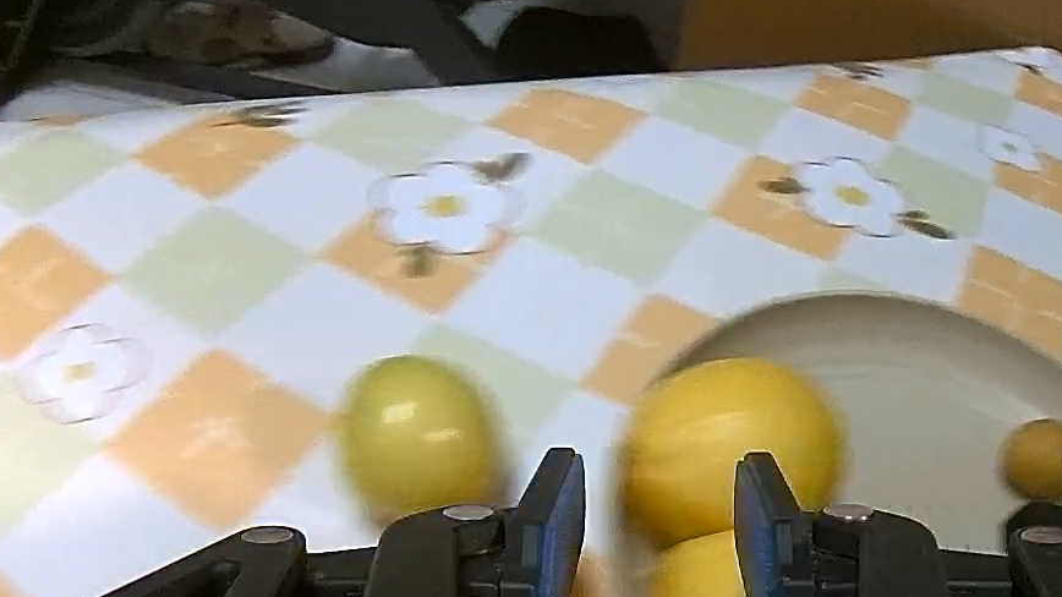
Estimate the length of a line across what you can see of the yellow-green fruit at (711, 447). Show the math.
Real size ≈ 5.8 cm
Edge pixels: (621, 469), (835, 418)
Size in the image = √((835 − 621)² + (469 − 418)²) = 220 px
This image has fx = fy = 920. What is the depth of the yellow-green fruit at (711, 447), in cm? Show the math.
Depth = focal length × real size / size in the image = 920 × 5.8 / 220 = 24.3 cm
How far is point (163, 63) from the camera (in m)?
1.132
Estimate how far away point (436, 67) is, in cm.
104.8
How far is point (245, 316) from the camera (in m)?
0.293
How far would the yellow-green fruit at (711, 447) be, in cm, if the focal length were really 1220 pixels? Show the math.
Depth = focal length × real size / size in the image = 1220 × 5.8 / 220 = 32.2 cm
